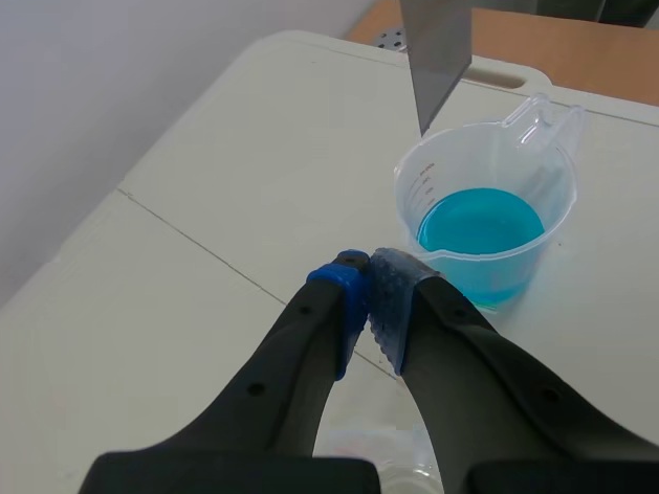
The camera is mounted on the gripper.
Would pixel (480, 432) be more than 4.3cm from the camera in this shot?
Yes
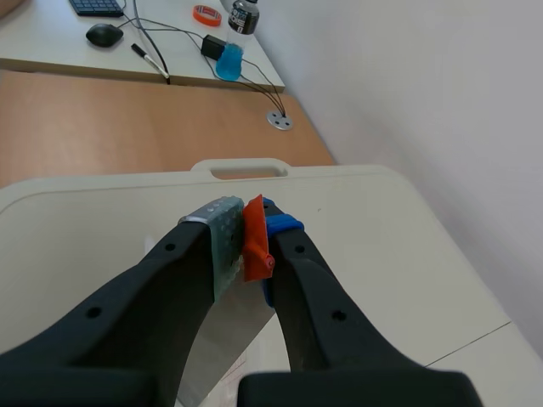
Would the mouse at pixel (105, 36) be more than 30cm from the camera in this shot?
Yes
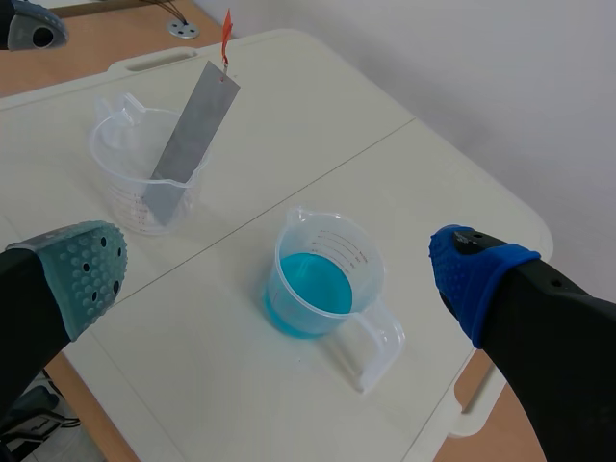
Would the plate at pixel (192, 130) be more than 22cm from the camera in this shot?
Yes
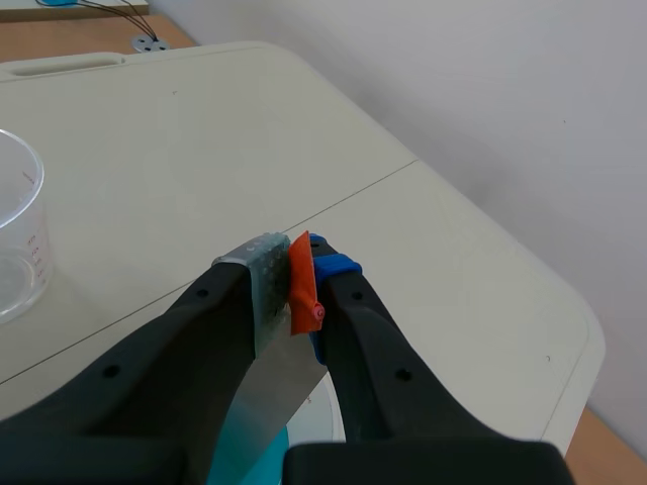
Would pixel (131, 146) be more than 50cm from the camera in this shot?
No
